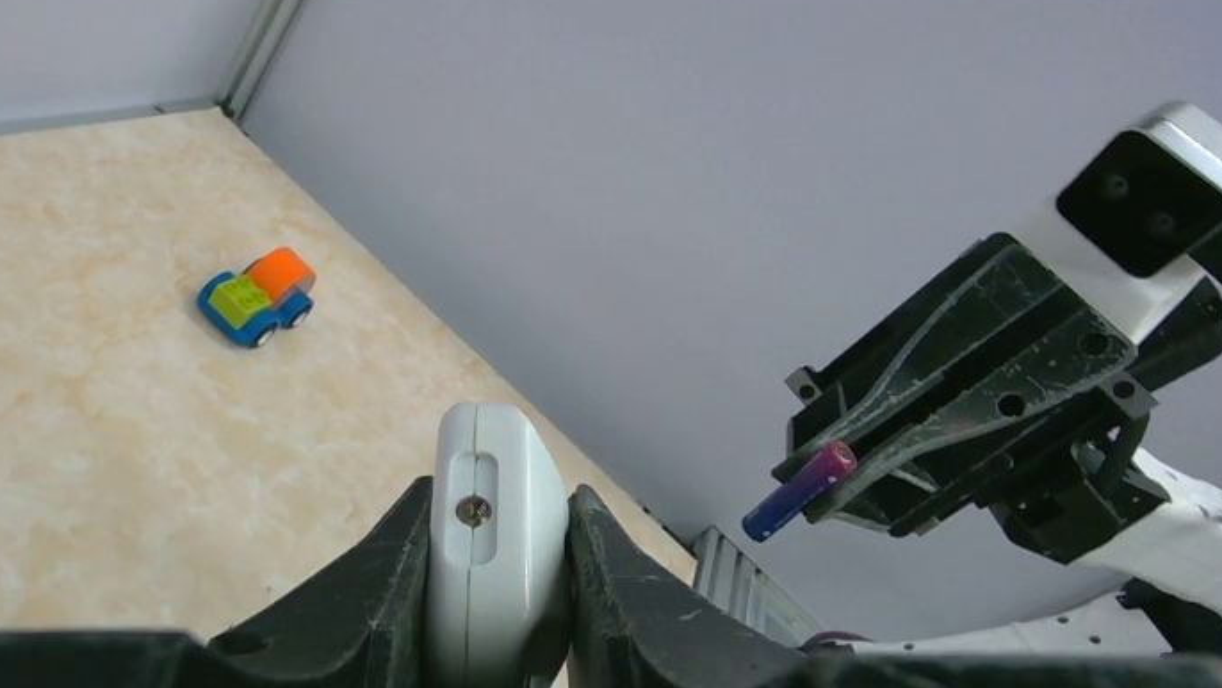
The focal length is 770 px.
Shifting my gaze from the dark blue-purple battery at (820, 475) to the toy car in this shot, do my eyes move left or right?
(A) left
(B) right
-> A
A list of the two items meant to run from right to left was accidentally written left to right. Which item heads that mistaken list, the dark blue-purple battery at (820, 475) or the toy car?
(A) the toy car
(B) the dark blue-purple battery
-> A
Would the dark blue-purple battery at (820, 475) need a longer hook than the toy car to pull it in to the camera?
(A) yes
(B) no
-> B
